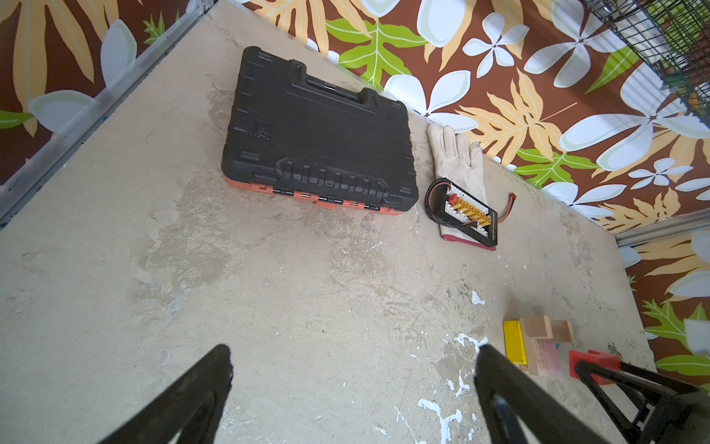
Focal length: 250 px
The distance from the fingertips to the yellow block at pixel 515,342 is 41.7 cm.
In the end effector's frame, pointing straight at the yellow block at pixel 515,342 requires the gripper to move down.
